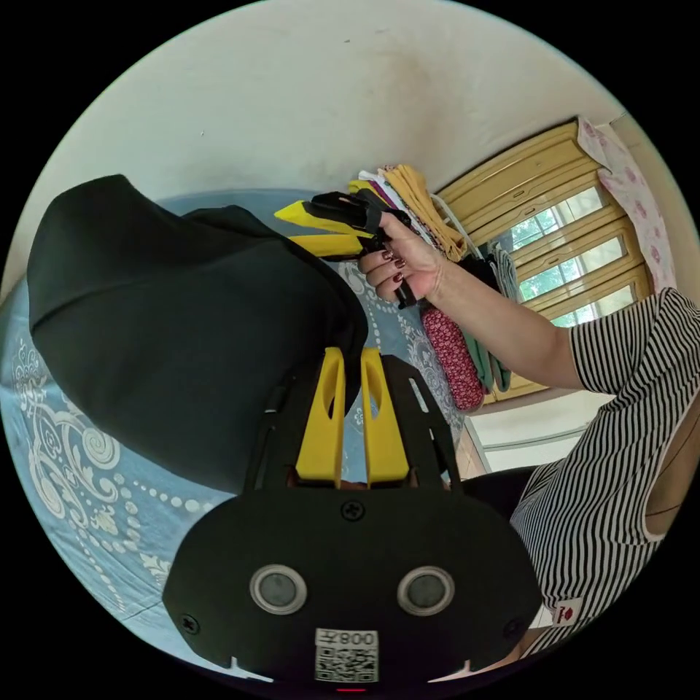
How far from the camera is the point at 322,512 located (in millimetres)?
46

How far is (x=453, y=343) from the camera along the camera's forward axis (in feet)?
2.445

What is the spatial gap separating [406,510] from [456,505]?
0.015 meters

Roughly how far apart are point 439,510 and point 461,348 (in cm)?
79.6

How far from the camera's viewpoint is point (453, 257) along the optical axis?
0.582 meters

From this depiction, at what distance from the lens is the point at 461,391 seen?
0.763m

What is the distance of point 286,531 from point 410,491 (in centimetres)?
3.7

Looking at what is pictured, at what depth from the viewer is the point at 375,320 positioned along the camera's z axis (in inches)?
25.37

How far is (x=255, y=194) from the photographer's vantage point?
1.563ft

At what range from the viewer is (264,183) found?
0.467m

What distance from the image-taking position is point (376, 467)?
0.064m

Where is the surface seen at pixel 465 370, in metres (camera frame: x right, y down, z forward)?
(0.443, 0.051, 0.736)

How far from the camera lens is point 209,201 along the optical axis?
38.5 centimetres

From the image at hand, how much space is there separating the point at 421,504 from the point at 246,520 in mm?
50

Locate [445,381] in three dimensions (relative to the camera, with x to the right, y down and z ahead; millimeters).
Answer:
(386, 101, 808)

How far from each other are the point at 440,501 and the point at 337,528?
0.098ft

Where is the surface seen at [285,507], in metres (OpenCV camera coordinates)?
(-0.019, 0.042, 0.047)
